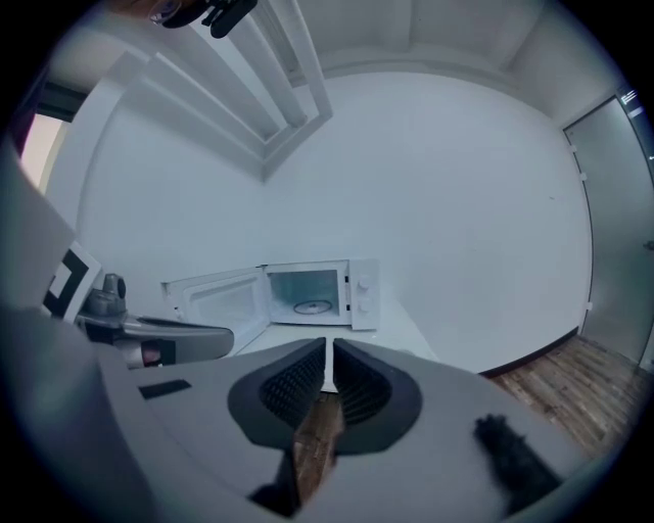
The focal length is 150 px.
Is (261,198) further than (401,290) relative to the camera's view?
Yes

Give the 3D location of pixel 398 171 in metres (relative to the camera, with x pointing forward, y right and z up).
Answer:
(0.789, 0.400, 0.521)

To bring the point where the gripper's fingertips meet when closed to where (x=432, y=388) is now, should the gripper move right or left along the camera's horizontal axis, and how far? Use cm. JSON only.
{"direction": "right", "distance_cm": 4.7}

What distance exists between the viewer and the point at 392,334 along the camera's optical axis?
46.0 cm

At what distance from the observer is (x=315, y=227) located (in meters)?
0.90

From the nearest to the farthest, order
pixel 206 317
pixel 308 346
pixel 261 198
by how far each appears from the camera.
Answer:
pixel 308 346 < pixel 206 317 < pixel 261 198

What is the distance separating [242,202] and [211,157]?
0.30 metres

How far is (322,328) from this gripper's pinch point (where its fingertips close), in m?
0.49

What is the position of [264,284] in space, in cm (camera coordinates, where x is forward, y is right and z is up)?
(56.0, -25.2, -9.5)

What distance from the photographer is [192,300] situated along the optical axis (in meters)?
0.28

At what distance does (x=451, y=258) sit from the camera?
2.440 ft

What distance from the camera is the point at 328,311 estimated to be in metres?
0.61

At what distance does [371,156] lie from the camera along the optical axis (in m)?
0.82

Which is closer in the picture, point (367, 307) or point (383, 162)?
point (367, 307)

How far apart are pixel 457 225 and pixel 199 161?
135.5cm

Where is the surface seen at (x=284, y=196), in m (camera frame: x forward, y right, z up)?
(0.943, -0.296, 0.413)

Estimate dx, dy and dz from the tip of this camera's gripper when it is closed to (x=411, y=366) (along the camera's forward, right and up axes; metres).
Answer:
(-0.044, 0.047, 0.000)

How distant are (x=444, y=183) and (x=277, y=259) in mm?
1132

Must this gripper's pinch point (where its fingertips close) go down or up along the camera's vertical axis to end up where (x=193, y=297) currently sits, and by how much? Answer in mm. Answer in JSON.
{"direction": "down", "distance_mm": 34}

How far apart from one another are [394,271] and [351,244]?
28.7 centimetres

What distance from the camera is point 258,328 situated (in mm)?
498

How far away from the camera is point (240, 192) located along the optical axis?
77.3 cm

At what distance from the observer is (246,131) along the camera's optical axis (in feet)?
2.54

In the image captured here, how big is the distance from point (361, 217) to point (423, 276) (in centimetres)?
48.5

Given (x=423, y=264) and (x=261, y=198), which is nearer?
(x=423, y=264)

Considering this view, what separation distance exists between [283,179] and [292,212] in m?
0.26

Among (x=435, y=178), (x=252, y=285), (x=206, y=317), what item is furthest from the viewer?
(x=435, y=178)
